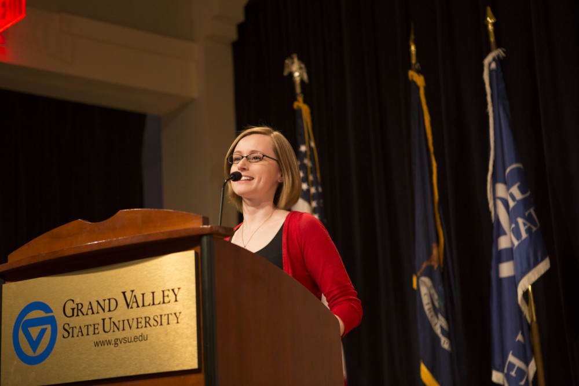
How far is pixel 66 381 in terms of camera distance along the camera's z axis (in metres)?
1.22

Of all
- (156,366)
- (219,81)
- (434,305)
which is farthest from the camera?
(219,81)

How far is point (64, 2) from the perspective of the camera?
512 cm

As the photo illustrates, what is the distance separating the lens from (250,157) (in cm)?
204

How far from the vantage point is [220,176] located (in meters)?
5.65

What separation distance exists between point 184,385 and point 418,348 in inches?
128

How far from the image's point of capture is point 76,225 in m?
1.33

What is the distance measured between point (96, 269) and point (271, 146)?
3.15ft

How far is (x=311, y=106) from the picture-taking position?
520 cm

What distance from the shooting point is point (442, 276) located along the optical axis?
3967 mm

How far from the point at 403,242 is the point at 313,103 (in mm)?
1431

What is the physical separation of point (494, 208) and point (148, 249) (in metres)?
2.84

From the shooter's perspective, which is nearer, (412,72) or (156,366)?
(156,366)

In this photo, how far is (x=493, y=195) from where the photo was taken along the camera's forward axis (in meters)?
3.68

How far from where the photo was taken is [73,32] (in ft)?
16.6

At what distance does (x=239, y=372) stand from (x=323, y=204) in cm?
385

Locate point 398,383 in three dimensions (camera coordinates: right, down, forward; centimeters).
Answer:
(72, 126, 426)

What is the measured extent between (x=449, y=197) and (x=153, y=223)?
307 centimetres

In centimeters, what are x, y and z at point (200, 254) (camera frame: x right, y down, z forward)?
(-16, 11, 114)

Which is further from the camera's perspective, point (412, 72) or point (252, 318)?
point (412, 72)

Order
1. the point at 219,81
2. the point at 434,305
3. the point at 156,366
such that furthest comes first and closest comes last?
the point at 219,81 > the point at 434,305 > the point at 156,366

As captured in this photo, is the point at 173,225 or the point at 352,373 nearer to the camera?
the point at 173,225

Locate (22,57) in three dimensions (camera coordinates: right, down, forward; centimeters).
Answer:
(-199, -101, 480)
